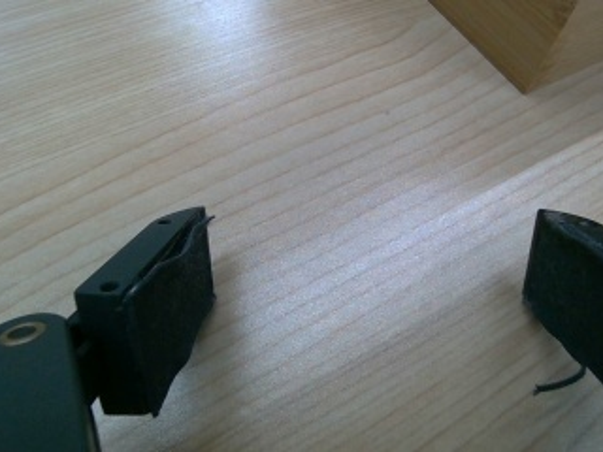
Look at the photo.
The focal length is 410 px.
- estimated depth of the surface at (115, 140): 5.1 inches
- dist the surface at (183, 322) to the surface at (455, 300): 2.6 inches
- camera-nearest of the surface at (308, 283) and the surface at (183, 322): The surface at (183, 322)
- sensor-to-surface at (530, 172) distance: 4.6 inches
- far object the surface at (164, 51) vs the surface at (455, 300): The surface at (164, 51)
